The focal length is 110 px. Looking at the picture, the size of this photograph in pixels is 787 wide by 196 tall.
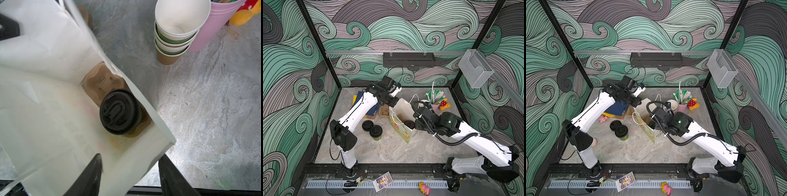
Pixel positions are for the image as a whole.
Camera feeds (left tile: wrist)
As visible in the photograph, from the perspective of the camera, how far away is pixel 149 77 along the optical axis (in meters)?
0.353

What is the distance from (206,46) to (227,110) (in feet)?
0.610

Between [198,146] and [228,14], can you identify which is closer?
[228,14]

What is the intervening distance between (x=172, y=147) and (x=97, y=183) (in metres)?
0.285

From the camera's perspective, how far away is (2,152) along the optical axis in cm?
41.7

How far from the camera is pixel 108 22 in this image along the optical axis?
39.8cm

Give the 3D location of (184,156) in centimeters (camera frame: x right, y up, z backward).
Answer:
(15.2, -15.3, -31.4)

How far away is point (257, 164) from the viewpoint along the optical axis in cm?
28.4

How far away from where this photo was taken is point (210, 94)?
319mm

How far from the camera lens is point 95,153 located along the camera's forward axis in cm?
19.1

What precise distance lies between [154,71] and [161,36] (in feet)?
0.470

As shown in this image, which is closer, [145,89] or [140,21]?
[145,89]

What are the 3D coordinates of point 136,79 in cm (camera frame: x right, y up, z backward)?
(2.1, 5.7, -36.0)

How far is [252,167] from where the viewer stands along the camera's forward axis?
0.286 m

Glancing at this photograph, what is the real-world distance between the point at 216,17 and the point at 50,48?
309 mm

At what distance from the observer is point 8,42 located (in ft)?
0.446
